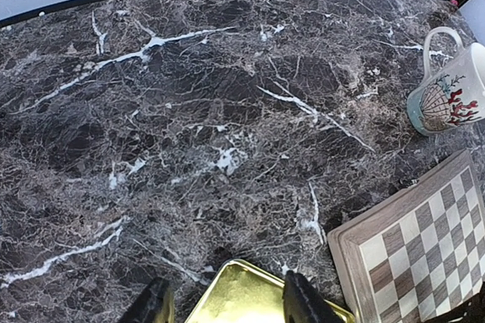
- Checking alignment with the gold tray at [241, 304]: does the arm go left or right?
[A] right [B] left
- A
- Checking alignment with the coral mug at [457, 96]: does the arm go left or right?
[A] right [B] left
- A
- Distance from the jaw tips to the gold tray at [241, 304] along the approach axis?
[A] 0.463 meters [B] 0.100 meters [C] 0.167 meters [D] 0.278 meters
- B
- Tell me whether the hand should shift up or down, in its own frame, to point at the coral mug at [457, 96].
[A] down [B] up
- B
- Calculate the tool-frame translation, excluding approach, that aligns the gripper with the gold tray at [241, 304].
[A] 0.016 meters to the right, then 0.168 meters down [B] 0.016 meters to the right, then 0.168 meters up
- A
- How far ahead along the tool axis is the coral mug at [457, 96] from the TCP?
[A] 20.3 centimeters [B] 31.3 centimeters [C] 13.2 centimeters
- A
